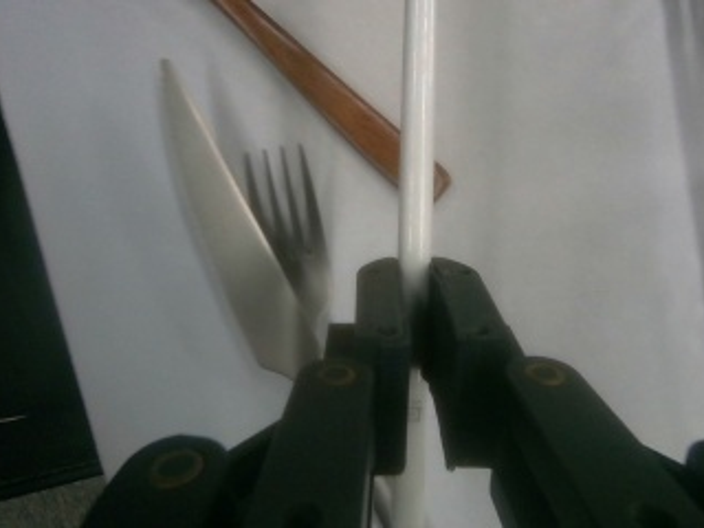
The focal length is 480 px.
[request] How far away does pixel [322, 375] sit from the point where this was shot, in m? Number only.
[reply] 0.069
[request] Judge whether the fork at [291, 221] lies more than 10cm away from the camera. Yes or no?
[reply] Yes
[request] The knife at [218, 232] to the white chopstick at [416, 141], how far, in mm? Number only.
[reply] 80
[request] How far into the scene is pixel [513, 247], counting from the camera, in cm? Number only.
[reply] 17.8
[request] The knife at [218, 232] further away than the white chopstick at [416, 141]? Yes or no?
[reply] Yes
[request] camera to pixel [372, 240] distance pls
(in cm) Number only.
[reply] 17.2
